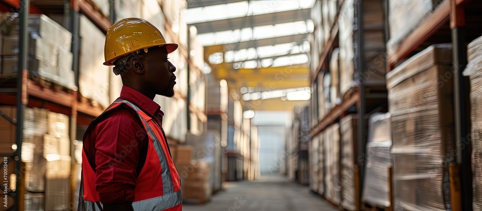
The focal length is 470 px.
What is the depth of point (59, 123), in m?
4.555
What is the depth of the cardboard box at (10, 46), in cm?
402.3
